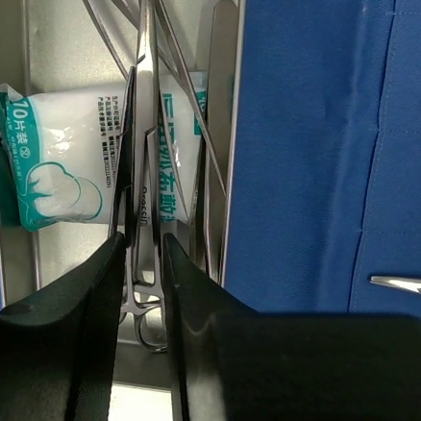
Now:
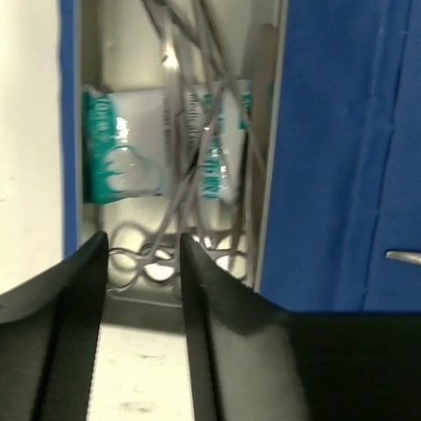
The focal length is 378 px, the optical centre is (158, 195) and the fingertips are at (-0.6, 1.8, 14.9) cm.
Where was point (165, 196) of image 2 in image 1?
[106, 220]
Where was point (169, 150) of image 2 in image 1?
[114, 164]
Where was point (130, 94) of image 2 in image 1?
[56, 96]
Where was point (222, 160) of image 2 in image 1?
[175, 175]
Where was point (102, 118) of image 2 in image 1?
[22, 128]
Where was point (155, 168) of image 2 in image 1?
[92, 188]
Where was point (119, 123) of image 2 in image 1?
[44, 134]
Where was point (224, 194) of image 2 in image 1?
[180, 214]
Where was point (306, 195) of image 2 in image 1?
[276, 211]
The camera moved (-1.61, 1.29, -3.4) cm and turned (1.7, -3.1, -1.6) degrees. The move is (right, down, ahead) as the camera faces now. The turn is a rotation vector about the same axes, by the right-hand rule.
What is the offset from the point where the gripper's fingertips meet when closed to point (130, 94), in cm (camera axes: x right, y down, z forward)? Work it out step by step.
Same point in image 1: (56, 96)
Lens distortion: small
Without the rotation = (56, 96) rotated by (-1.7, 3.1, 1.6) degrees = (81, 107)
Disparity in x = 81 - 130 = -49 px
Pixels from centre = 81 - 158 = -77 px
Depth = (focal length · move right - pixels from centre · move ahead) / disparity = (378 · (-1.61) - (-77) · (-3.4)) / (-49) = (-608.58 - 261.8) / (-49) = -870.38 / (-49) = 17.8 cm
Right of the camera = (x - centre x) · depth / focal length = (130 - 158) · 17.8 / 378 = -1.3 cm
Down from the camera = (y - centre y) · depth / focal length = (94 - 195) · 17.8 / 378 = -4.8 cm
Offset = (right, down, depth) - fingertips = (-1.3, -4.8, 17.8) - (-0.6, 1.8, 14.9) = (-0.7, -6.6, 2.9) cm
Would closing now pinch that exact spot? no
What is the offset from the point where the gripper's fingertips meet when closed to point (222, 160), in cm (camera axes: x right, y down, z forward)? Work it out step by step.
Same point in image 1: (175, 175)
Lens distortion: small
Without the rotation = (175, 175) rotated by (-1.7, 3.1, 1.6) degrees = (196, 187)
Disparity in y = 187 - 160 = 27 px
Pixels from centre = 187 - 195 = -8 px
Depth = (focal length · move down - pixels from centre · move ahead) / disparity = (378 · 1.29 - (-8) · (-3.4)) / 27 = (487.62 - 27.2) / 27 = 460.42 / 27 = 17.1 cm
Right of the camera = (x - centre x) · depth / focal length = (222 - 158) · 17.1 / 378 = 2.9 cm
Down from the camera = (y - centre y) · depth / focal length = (160 - 195) · 17.1 / 378 = -1.6 cm
Offset = (right, down, depth) - fingertips = (2.9, -1.6, 17.1) - (-0.6, 1.8, 14.9) = (3.5, -3.4, 2.2) cm
Would closing now pinch that exact spot? no
